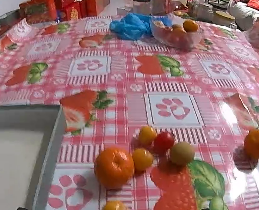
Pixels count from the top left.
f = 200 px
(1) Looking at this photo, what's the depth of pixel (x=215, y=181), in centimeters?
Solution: 19.0 cm.
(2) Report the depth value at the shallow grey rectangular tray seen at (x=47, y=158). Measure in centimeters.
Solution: 16.9 cm.
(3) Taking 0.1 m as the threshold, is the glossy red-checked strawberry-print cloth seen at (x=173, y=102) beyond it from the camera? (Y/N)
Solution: Y.
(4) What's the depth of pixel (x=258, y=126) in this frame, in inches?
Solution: 10.1 in.
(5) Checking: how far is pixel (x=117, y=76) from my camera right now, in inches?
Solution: 13.0 in.
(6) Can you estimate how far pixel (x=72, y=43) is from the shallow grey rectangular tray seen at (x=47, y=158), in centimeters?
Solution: 34.7 cm.
